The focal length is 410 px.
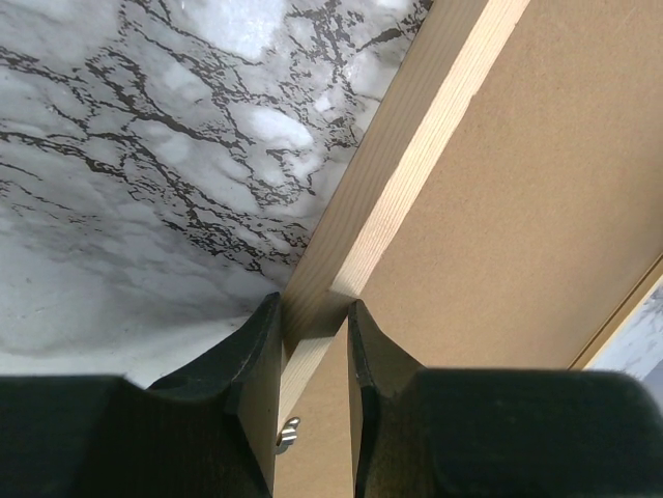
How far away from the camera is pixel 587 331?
13.10 inches

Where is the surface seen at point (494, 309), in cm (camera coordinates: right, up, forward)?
(9.2, -3.2, 23.4)

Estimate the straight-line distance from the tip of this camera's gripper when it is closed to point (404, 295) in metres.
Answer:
0.053

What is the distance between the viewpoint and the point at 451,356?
23.7cm

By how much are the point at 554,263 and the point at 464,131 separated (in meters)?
0.133

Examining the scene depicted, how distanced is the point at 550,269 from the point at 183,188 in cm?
21.8

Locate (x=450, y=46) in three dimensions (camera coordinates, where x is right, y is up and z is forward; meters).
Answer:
(0.034, 0.061, 0.119)

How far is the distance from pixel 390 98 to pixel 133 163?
78mm

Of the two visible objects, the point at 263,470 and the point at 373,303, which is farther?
the point at 373,303

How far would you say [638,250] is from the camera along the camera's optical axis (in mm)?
299

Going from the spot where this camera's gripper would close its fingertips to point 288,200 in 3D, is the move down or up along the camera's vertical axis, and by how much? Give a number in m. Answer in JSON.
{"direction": "up", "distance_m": 0.036}

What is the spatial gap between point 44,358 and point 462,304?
0.180m

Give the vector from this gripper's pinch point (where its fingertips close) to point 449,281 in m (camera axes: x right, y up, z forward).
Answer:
(0.062, 0.005, 0.048)

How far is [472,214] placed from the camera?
0.180m

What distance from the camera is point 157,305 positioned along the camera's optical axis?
12.7 cm

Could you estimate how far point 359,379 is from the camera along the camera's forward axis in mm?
78

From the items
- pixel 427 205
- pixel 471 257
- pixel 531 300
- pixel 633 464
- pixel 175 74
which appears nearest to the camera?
pixel 633 464

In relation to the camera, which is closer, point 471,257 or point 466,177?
point 466,177

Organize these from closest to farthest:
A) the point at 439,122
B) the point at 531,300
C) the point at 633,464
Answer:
the point at 633,464 < the point at 439,122 < the point at 531,300

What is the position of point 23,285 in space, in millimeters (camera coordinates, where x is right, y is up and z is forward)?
(-81, -8, 104)

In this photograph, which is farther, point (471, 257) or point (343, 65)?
point (471, 257)

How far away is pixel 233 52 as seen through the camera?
0.100 metres

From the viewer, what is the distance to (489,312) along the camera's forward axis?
0.764ft

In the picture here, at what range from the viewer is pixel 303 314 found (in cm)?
14.3

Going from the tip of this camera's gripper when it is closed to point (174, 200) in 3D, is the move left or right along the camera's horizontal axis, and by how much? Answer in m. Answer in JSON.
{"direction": "left", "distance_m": 0.038}

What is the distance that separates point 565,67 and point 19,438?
196 mm

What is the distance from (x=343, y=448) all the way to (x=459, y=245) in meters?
0.133
